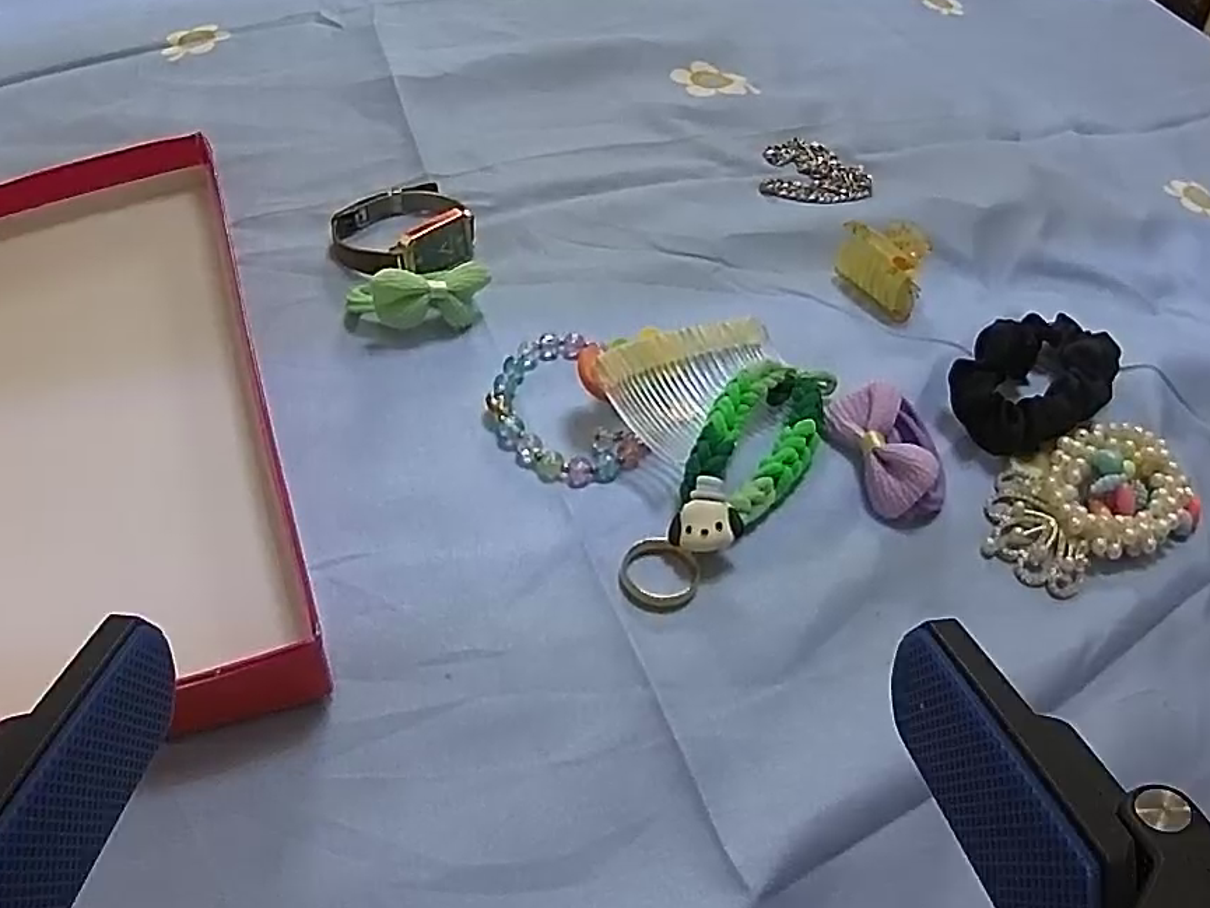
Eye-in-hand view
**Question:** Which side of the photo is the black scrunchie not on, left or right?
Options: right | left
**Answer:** left

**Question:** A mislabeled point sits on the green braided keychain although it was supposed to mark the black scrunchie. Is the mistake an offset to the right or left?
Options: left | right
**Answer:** left

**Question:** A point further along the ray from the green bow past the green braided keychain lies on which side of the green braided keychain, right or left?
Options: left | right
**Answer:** right

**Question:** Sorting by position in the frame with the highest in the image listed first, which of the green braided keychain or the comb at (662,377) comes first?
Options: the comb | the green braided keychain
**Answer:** the comb

